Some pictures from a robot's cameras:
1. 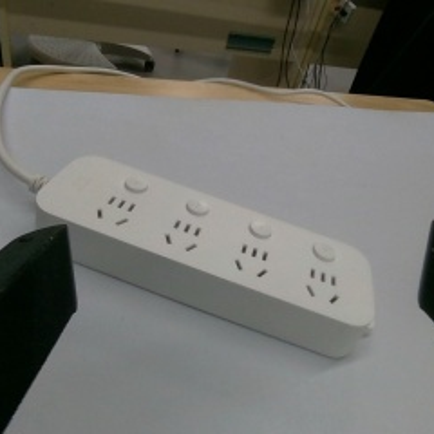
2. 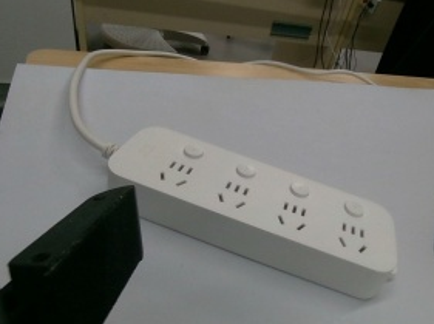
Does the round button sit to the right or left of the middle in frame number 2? right
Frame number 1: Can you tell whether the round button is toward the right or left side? right
